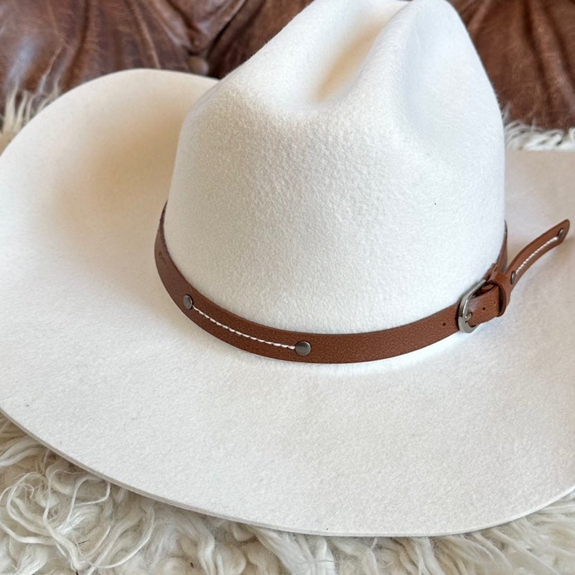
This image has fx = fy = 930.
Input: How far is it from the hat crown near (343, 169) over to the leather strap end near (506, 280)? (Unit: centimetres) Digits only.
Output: 10.7
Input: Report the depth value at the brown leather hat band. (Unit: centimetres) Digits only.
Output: 42.8
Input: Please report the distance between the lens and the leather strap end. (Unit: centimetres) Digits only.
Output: 44.7
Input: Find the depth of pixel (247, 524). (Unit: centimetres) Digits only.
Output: 40.2
